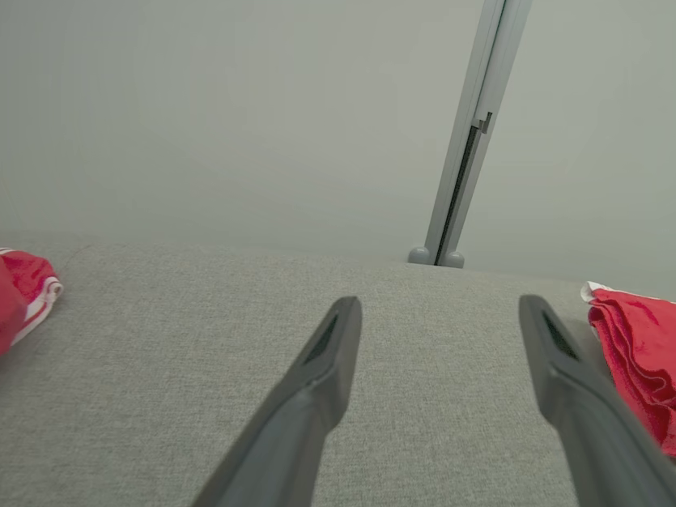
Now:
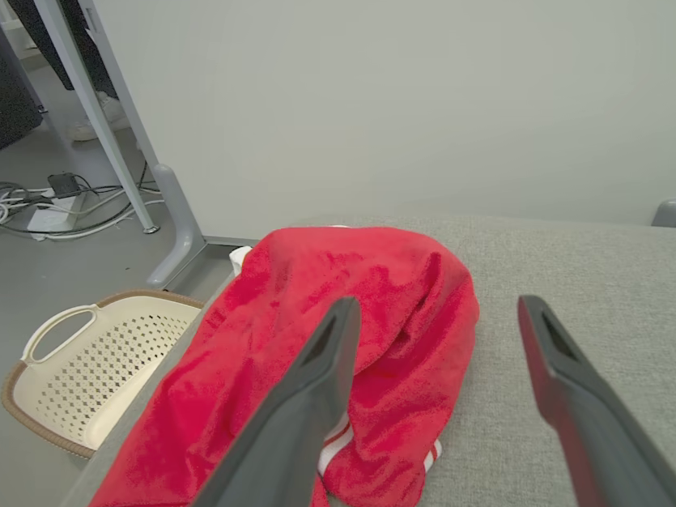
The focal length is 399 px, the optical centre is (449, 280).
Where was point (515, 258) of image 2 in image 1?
[151, 282]
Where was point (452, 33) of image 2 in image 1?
[173, 61]
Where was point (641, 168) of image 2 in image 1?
[387, 216]
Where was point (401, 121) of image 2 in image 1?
[117, 147]
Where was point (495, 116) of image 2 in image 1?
[229, 153]
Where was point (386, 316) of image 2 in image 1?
out of view
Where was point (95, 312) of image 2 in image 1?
out of view
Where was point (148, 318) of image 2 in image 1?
out of view
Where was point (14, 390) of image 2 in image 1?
out of view
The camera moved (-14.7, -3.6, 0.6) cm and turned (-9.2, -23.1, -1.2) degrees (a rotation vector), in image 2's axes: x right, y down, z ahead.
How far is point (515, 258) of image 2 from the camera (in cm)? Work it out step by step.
In image 1: (151, 282)
Lens distortion: small
Without the rotation = (151, 282) rotated by (9.2, 23.1, 1.2) degrees = (351, 218)
Shift in x = 351 - 515 = -164 px
Pixels from centre = 351 - 449 = -98 px
Depth = (focal length · move right - pixels from centre · move ahead) / shift = (399 · (-14.7) - (-98) · 0.6) / (-164) = (-5865.3 - (-58.8)) / (-164) = -5806.5 / (-164) = 35.4 cm
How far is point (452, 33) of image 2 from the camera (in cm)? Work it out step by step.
In image 1: (173, 61)
Lens distortion: too large to triangulate
Estimated depth ≈ 56.4 cm
